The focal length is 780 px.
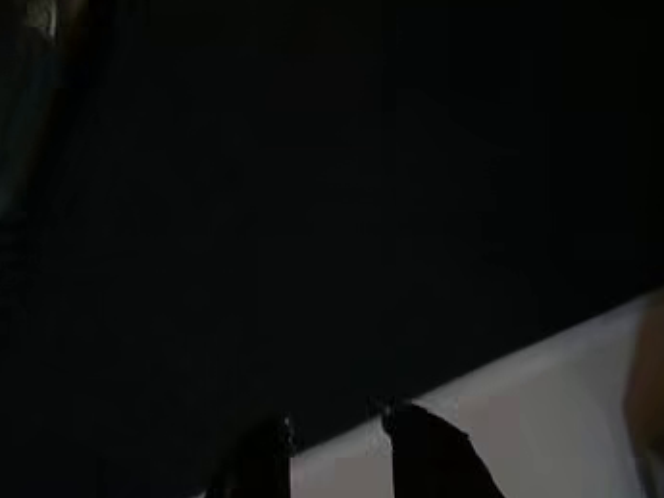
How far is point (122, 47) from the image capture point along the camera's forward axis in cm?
50.7

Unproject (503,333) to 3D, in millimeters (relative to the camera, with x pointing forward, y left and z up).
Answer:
(626, -135, -68)

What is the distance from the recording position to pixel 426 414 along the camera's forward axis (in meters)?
0.098

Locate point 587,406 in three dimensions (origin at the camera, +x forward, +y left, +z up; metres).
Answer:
(0.658, -0.212, -0.132)

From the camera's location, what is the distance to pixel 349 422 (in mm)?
630

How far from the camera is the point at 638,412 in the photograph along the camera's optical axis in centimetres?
66.7

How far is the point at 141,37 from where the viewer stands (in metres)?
0.509

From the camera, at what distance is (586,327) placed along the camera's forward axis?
63.9 centimetres

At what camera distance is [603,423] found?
0.665m

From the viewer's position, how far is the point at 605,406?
661 millimetres

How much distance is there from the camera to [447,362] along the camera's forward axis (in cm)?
62.7
